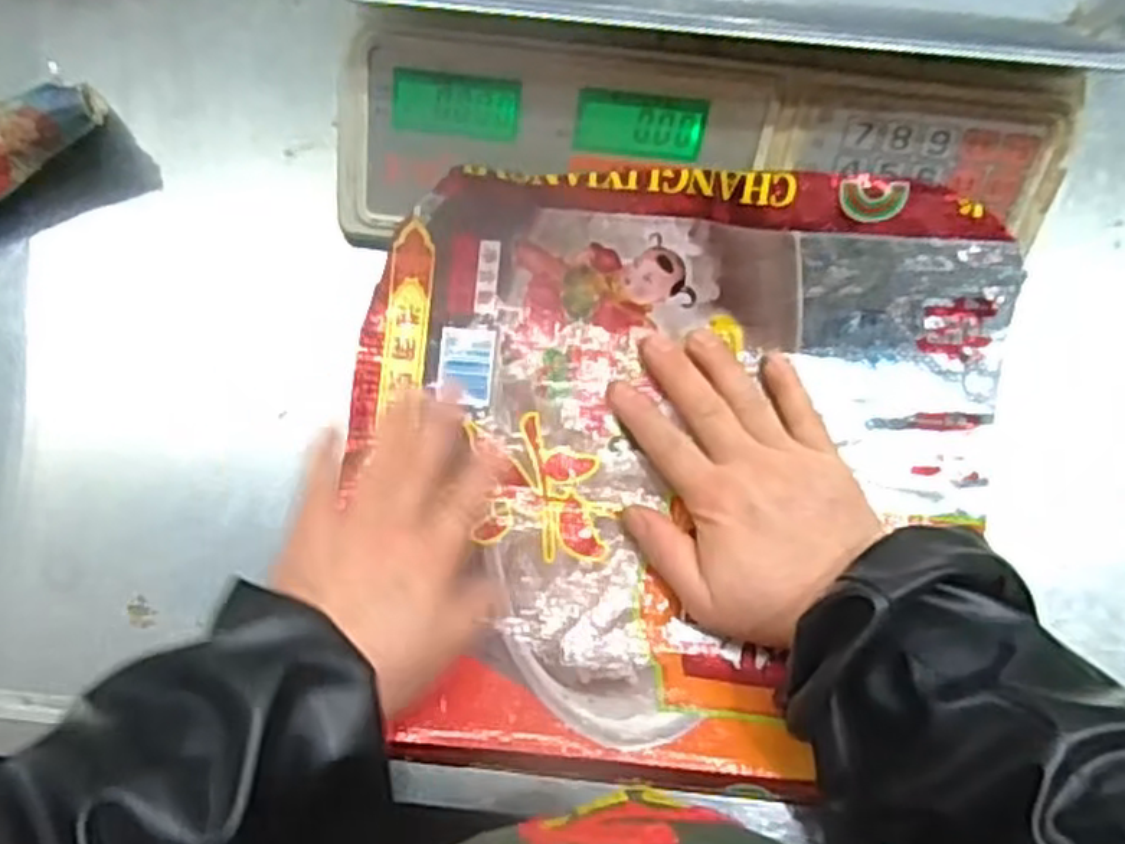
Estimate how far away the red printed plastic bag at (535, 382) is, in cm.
45.3
